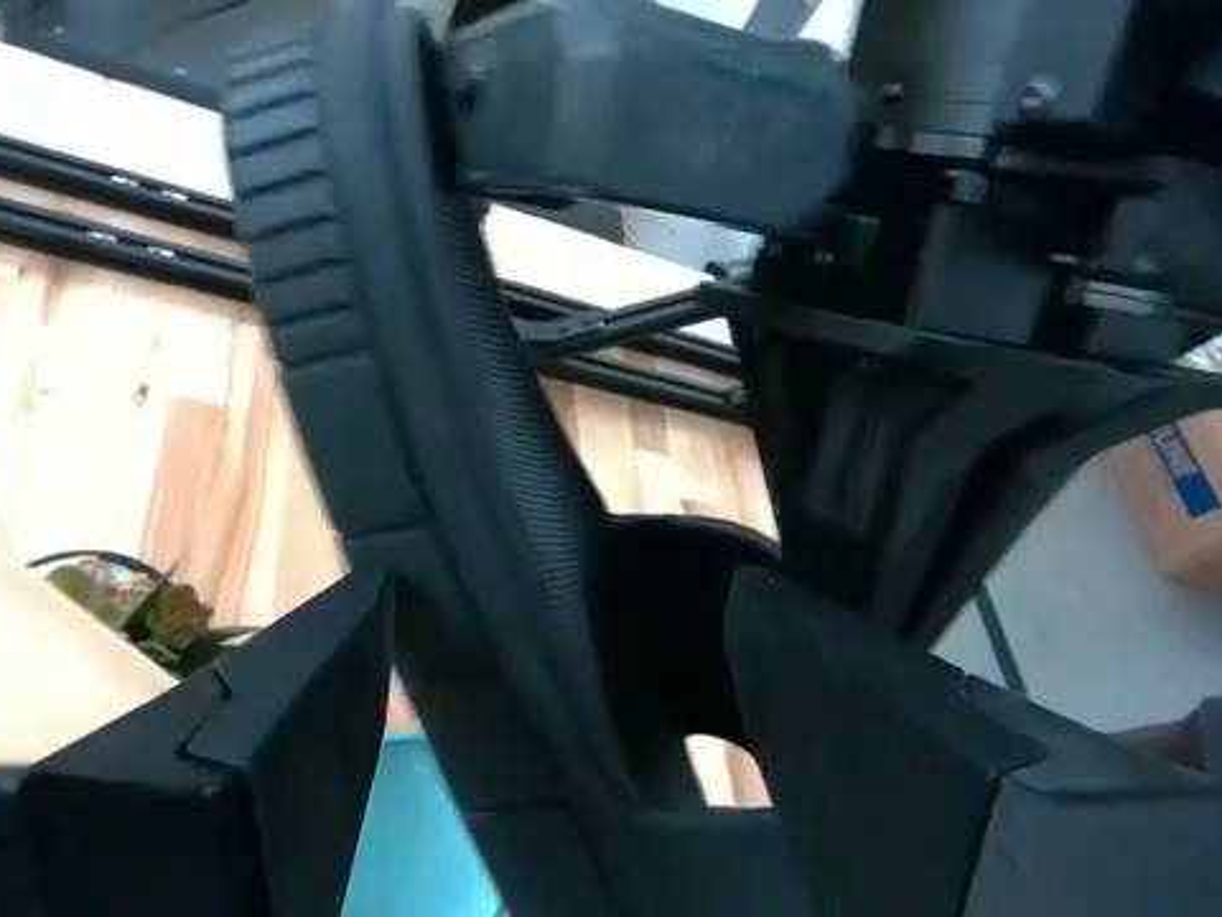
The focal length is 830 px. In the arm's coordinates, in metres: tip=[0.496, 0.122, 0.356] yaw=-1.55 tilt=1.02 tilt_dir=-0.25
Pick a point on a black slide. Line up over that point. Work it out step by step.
Black slide: at (579, 780)
Where the gripper would land: (563, 622)
Error right in the picture: about 0.008 m
Error up in the picture: about -0.017 m
Picture right, in the arm's axes = (cos(yaw), sin(yaw)) = (cos(-1.55), sin(-1.55)) = (0.021, -1.000)
Picture up, in the arm's axes = (-sin(yaw), cos(yaw)) = (1.000, 0.021)
Move = error right * picture right + error up * picture up = 0.008 * (0.021, -1.000) + (-0.017) * (1.000, 0.021) = (-0.017, -0.008) m
Target = tip + move = (0.496, 0.122) + (-0.017, -0.008) = (0.479, 0.114) m
Distance to move = sqrt((-0.017)^2 + (-0.008)^2) = 0.019 m
Already lined up (within 0.02 m)? 0.019 < 0.02, so yes
